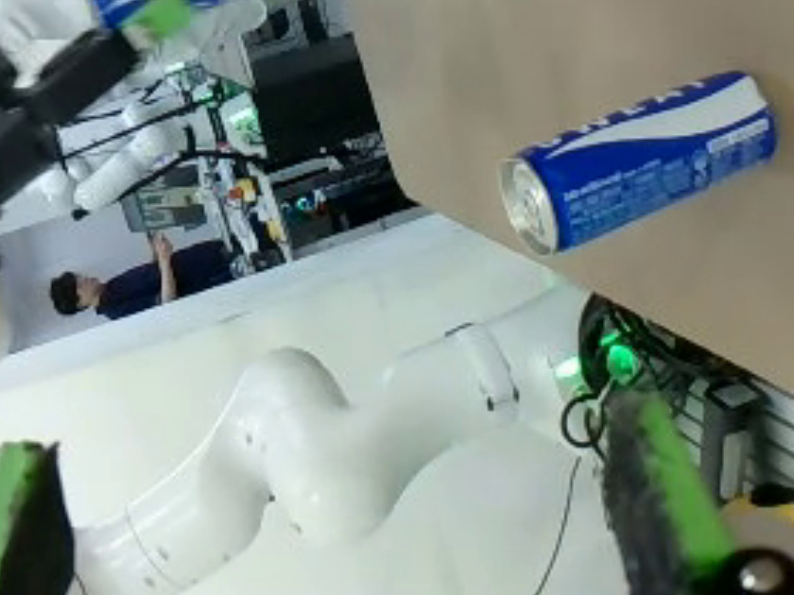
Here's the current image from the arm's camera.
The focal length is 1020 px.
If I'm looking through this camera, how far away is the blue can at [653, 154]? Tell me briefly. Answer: Around 462 mm.
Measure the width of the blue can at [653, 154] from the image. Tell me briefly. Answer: 50 mm, roughly.
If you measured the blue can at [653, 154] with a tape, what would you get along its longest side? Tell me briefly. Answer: 140 mm, roughly.
